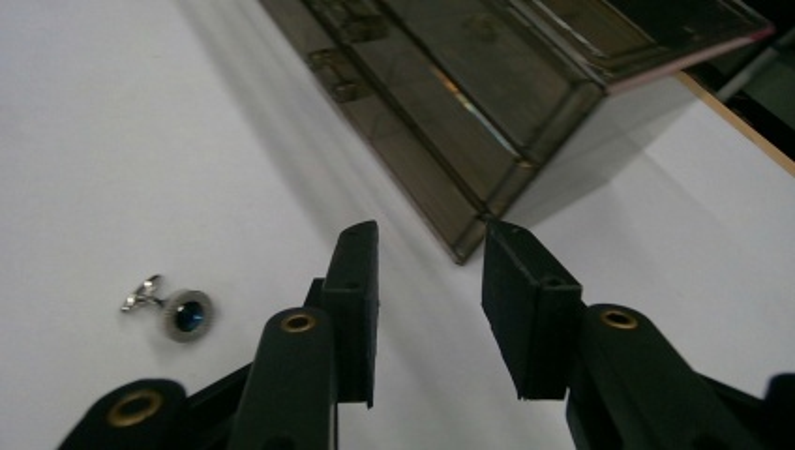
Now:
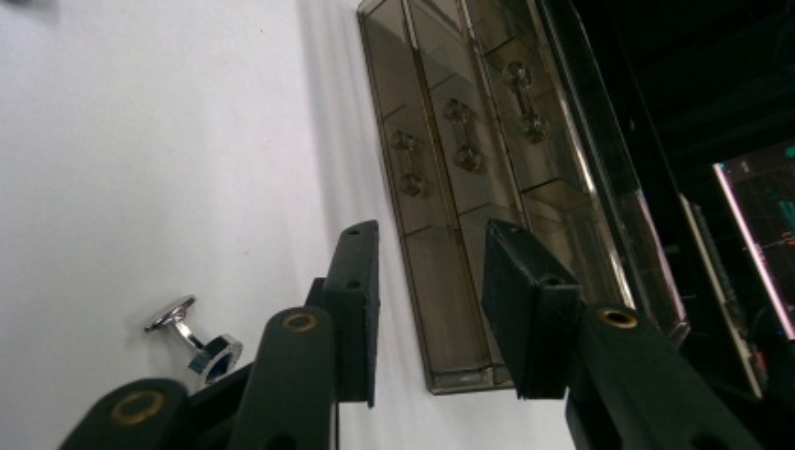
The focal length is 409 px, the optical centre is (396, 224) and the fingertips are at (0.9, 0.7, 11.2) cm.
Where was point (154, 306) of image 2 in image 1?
[125, 286]
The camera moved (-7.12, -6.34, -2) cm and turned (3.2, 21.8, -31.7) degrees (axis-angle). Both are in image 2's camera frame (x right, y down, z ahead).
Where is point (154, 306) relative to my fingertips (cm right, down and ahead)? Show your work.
Same point in image 1: (125, 286)
Lens distortion: small
Corrected for the turn = (125, 286) rotated by (-3.2, -21.8, 31.7) degrees = (-181, 64)
Parallax in x = -181 - 154 = -335 px
Pixels from centre = -181 - 396 = -577 px
Depth = (focal length * move right - pixels from centre * move ahead) / parallax = (409 * (-7.12) - (-577) * (-2)) / (-335) = (-2912.08 - 1154) / (-335) = -4066.08 / (-335) = 12.1 cm
Right of the camera = (x - centre x) * depth / focal length = (154 - 396) * 12.1 / 409 = -7.2 cm
Down from the camera = (y - centre y) * depth / focal length = (306 - 224) * 12.1 / 409 = 2.4 cm
From the fingertips = (right, down, depth) - fingertips = (-7.2, 2.4, 12.1) - (0.9, 0.7, 11.2) = (-8.1, 1.7, 0.9) cm
Would the fingertips close on that exact spot? no
